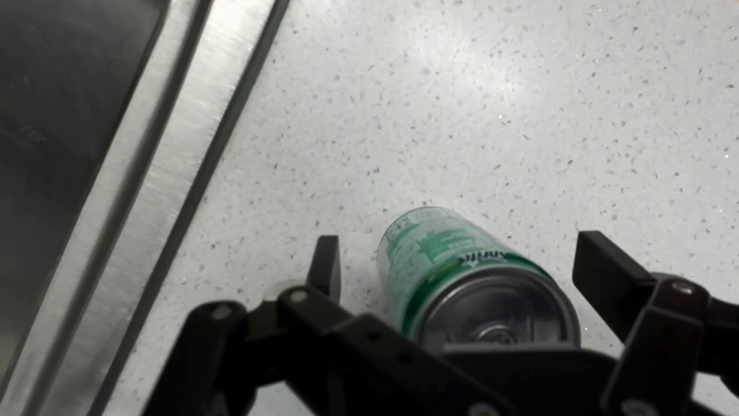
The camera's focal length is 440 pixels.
In three-dimensional space, how far apart are point (492, 205) and the green can at pixel (466, 274)? Report lengths in cm. Answer in a sentence.
Answer: The direct distance between point (492, 205) and the green can at pixel (466, 274) works out to 10.3 cm.
what is distance of point (161, 230) to the camera
Report lengths in cm. Answer in a sentence.
Answer: The z-distance from the camera to point (161, 230) is 21.0 cm.
what depth is the green can at pixel (466, 274) at
Report lengths in cm. Answer in a sentence.
Answer: The scene depth at the green can at pixel (466, 274) is 14.6 cm.
what's the real distance point (161, 230) to point (261, 35)
Report lengths in cm. Answer in a sentence.
Answer: The 3D distance between point (161, 230) and point (261, 35) comes to 10.4 cm.
Give the depth of point (324, 284) relative to the camera. Report lengths in cm. Answer in a sentence.
Answer: Point (324, 284) sits 12.7 cm from the camera.
Estimate depth: point (261, 35). Report lengths in cm. Answer in a sentence.
Answer: The z-distance from the camera to point (261, 35) is 20.9 cm.
